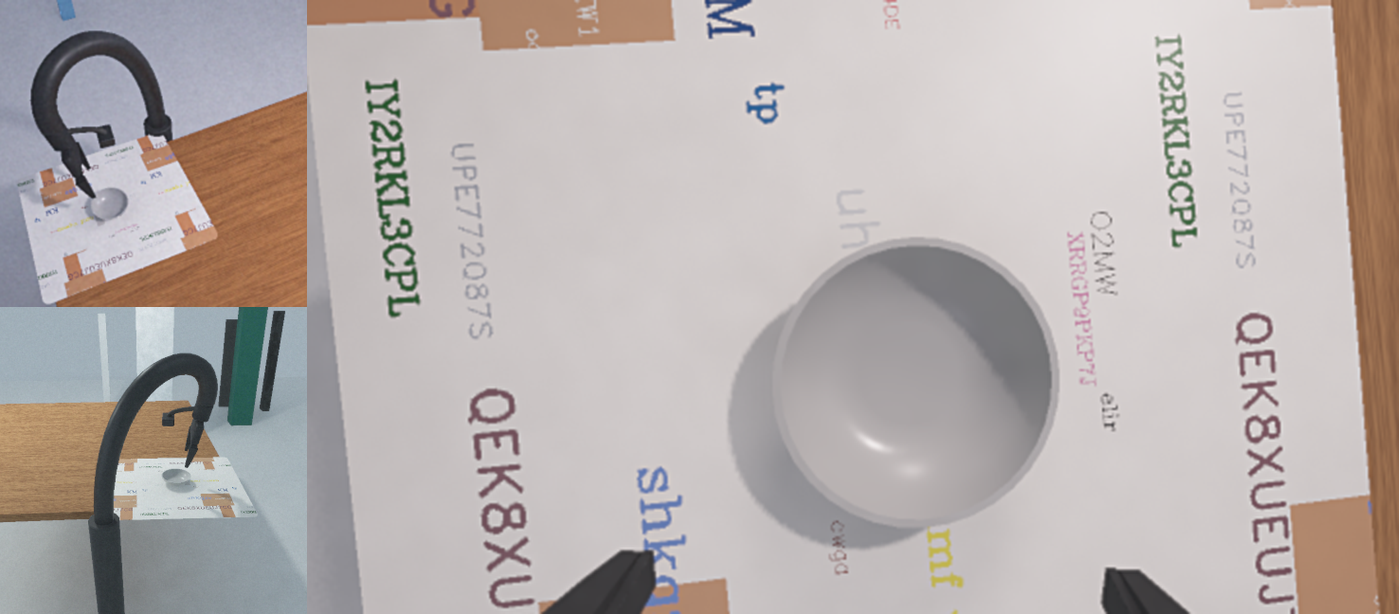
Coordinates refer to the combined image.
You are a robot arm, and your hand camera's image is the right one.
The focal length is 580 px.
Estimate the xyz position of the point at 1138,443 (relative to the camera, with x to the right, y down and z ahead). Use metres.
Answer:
(0.120, 0.057, 0.242)

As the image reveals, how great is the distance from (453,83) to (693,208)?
0.329 feet

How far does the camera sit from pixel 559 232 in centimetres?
22.8

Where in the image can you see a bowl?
(914,381)

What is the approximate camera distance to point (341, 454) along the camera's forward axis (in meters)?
0.849

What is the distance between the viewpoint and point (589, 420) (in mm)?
230

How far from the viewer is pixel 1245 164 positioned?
24.2 centimetres

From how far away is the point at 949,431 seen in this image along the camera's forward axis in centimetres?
23.3

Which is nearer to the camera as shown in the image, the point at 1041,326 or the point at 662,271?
the point at 1041,326

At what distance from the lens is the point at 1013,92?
236 mm

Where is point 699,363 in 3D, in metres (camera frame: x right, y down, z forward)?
(-0.060, 0.022, 0.232)

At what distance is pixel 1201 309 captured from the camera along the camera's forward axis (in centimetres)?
24.2

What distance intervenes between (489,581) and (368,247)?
135 mm

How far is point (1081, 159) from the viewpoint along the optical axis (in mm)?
238

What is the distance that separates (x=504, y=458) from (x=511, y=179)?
0.107m

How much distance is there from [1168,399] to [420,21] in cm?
33.1
